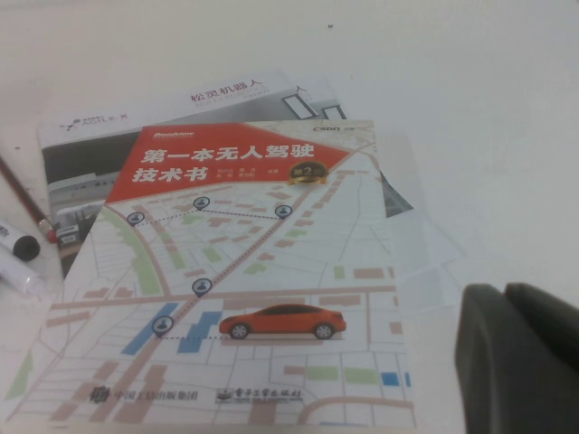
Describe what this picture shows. A book with a street map and an orange car on its cover lies on top of other printed papers on a white surface, with pen-like objects at the left edge.
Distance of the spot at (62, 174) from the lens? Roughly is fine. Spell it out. forty-two centimetres
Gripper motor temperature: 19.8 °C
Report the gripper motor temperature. 19.8 °C
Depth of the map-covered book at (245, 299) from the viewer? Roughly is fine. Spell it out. twenty-eight centimetres
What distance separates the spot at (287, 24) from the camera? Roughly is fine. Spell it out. sixty-two centimetres
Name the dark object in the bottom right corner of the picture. Part of a gripper
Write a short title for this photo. Chinese Self-Driving Book on White Table
